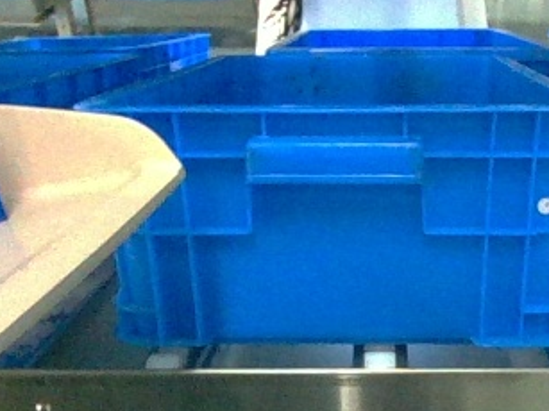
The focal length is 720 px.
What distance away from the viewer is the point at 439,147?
1.432 ft

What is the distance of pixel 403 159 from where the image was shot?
1.401ft

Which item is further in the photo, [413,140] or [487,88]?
[487,88]

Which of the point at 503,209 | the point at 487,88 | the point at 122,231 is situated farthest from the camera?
the point at 487,88

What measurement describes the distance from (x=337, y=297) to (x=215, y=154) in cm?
12.4

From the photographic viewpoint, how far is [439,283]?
1.530 feet

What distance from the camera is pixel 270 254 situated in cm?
47.7

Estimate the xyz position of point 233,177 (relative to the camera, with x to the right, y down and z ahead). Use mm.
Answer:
(-24, -16, 461)

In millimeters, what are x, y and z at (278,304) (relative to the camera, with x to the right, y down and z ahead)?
(3, 68, 490)

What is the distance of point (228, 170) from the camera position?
460mm

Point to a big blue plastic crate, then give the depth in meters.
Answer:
(351, 204), 0.456 meters

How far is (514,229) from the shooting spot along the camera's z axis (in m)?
0.445

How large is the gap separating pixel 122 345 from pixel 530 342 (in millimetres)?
291

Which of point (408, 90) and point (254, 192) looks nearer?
point (254, 192)

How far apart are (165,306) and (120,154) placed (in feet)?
0.425

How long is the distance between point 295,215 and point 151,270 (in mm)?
104

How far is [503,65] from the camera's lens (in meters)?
0.734

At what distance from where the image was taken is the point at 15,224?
0.381 metres
